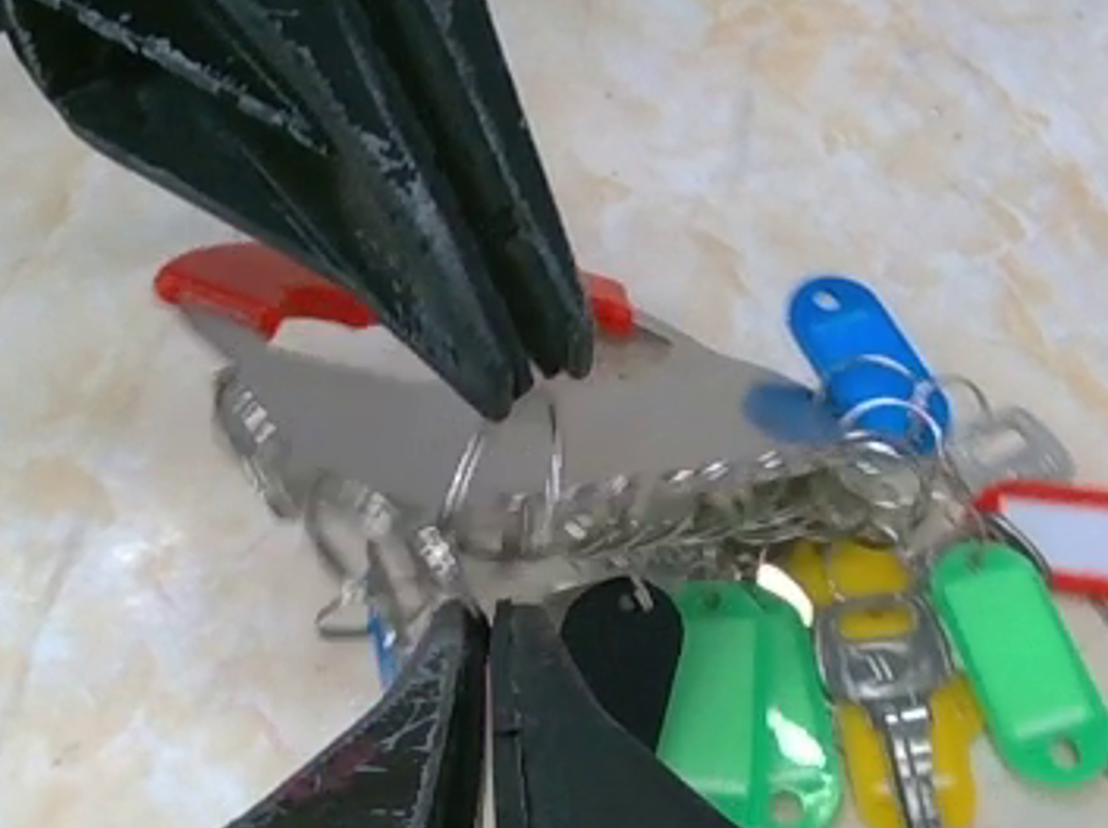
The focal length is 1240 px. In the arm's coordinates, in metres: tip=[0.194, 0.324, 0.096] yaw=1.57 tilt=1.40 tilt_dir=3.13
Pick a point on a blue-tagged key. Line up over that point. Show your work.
Blue-tagged key: pixel (877, 377)
Where the gripper would land: (488, 814)
Error right in the image ≈ 0.075 m
Error up in the image ≈ 0.079 m
Image right, in the arm's axes = (cos(yaw), sin(yaw)) = (cos(1.57), sin(1.57)) = (0.001, 1.000)
Image up, in the arm's axes = (-sin(yaw), cos(yaw)) = (-1.000, 0.001)
Move = error right × image right + error up × image up = 0.075 × (0.001, 1.000) + 0.079 × (-1.000, 0.001) = (-0.079, 0.075) m
Goal = tip + move = (0.194, 0.324) + (-0.079, 0.075) = (0.115, 0.399) m
Length of the move = √((-0.079)² + 0.075²) = 0.109 m
Lined up already (within 0.02 m)? 0.109 ≥ 0.02, so no
